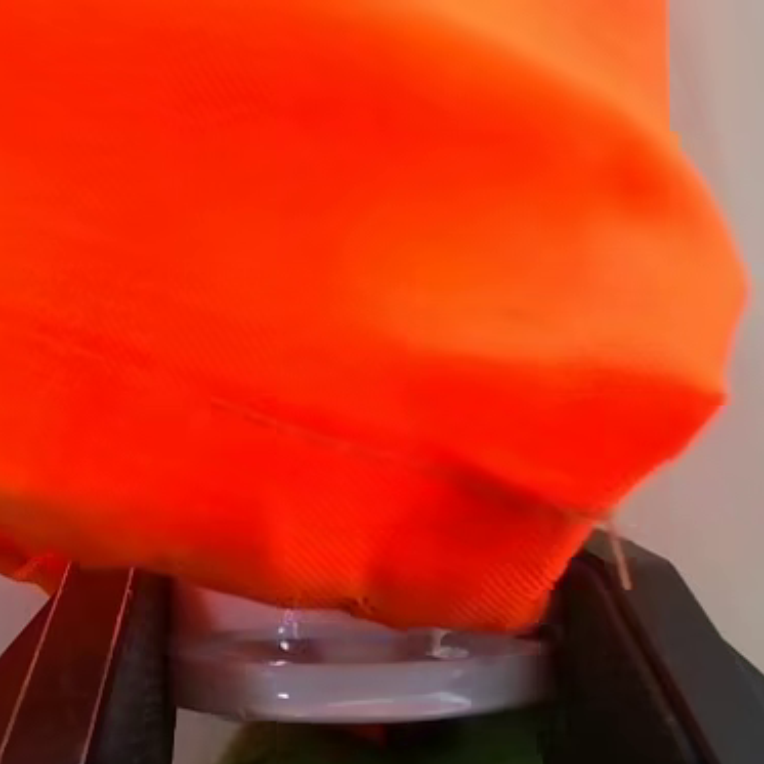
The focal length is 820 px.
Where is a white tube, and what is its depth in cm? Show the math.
Pixel: (359, 672)
Edge pixels: (174, 649), (533, 701)
Apparent size = sqrt((533 - 174)^2 + (701 - 649)^2) = 363 px
True size ≈ 3.0 cm
Distance from the camera = focal length * true size / apparent size = 820 * 3.0 / 363 = 6.8 cm
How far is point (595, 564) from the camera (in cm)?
6.7
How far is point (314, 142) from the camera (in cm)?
7.0
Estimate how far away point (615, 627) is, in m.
0.063
